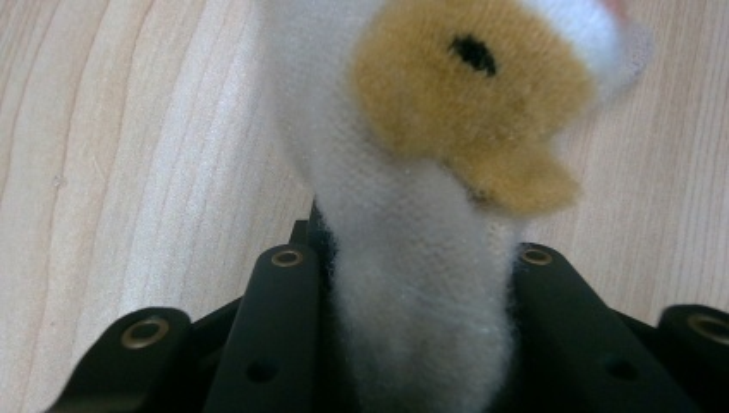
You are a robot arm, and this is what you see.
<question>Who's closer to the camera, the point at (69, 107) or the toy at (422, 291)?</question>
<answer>toy at (422, 291)</answer>
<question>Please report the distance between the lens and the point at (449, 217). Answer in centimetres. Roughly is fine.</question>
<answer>7</answer>
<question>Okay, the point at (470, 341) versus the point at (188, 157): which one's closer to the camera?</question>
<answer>point at (470, 341)</answer>
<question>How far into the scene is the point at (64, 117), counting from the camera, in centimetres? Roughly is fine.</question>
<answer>11</answer>
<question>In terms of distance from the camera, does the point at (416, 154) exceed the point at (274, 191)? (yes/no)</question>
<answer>No</answer>
